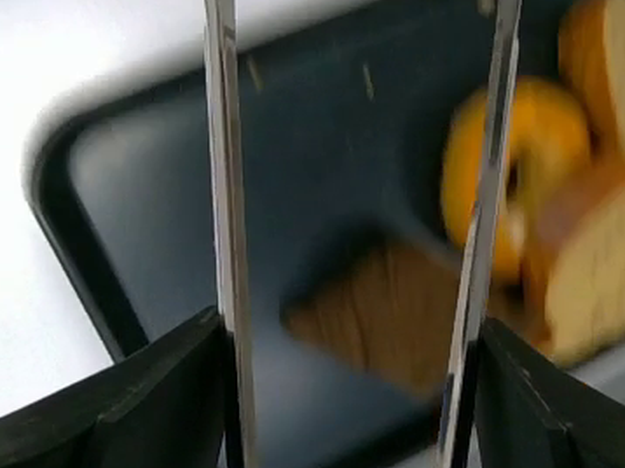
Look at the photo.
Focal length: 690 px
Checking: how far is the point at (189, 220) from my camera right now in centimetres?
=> roughly 34.9 centimeters
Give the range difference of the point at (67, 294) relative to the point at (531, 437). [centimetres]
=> roughly 25.5 centimeters
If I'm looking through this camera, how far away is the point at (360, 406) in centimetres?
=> roughly 38.2 centimeters
